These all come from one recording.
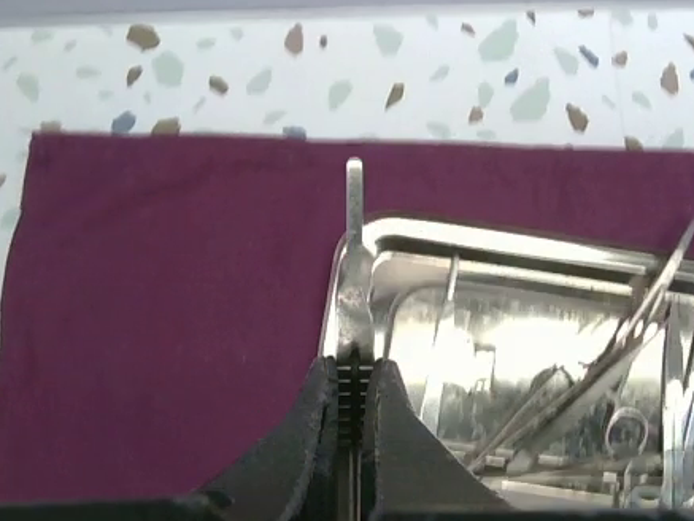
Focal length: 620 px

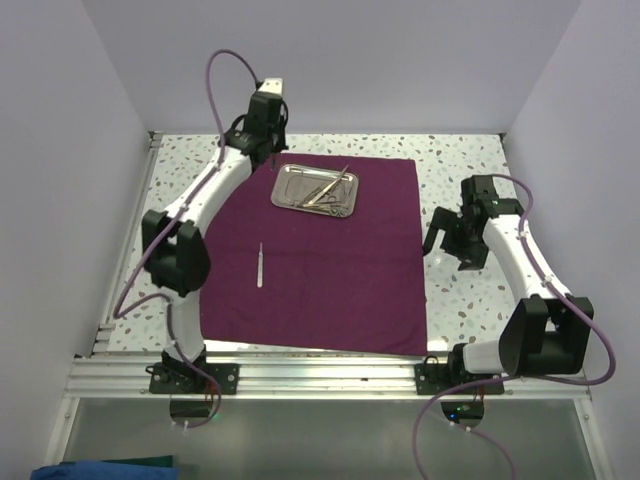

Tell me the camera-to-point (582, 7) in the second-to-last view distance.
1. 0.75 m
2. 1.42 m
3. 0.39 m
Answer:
3.
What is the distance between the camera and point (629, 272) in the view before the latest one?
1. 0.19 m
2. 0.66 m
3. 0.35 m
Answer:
3.
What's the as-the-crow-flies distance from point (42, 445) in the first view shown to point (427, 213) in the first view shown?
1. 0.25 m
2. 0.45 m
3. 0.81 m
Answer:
1.
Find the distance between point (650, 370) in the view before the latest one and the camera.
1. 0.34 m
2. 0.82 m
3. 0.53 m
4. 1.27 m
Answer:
1.
